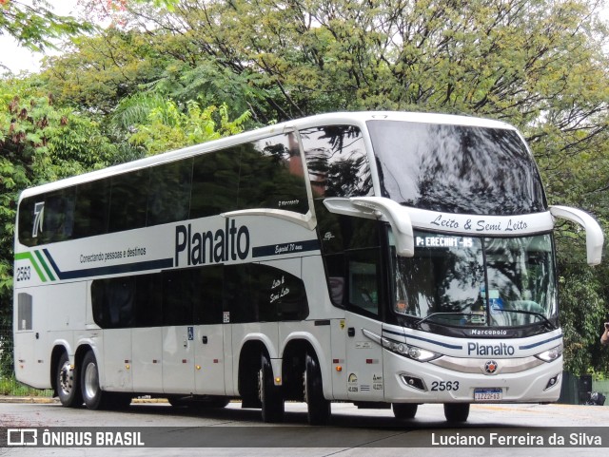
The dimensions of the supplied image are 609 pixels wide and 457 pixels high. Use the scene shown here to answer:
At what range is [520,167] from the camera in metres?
17.3

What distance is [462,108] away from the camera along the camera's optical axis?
110ft

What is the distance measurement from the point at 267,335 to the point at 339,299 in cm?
194

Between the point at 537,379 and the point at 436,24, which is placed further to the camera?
the point at 436,24

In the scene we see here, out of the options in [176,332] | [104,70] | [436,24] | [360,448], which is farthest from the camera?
[104,70]

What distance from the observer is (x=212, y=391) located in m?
19.8

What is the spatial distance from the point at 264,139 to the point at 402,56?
15.8 m

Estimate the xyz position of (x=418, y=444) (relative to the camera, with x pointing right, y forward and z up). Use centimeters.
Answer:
(133, 1441, -253)

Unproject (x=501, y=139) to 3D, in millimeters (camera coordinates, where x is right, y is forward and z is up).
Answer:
(2820, 17547, 1277)

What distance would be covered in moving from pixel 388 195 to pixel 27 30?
5.13 m

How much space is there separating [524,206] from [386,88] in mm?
17419

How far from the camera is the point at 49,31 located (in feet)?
52.0

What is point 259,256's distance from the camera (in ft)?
61.3

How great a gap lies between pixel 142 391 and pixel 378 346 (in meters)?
7.21

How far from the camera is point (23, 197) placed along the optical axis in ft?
86.8

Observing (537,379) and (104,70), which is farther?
(104,70)

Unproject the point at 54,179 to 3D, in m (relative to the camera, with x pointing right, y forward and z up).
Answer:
(-7.04, 34.62, 1.39)

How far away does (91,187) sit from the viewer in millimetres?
23719

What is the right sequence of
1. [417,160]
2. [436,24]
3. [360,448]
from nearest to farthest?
[360,448] < [417,160] < [436,24]

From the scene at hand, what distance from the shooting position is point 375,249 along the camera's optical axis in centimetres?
1619

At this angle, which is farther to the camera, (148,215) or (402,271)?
(148,215)

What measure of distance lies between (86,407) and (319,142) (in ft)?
31.4

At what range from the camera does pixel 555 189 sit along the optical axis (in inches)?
1407
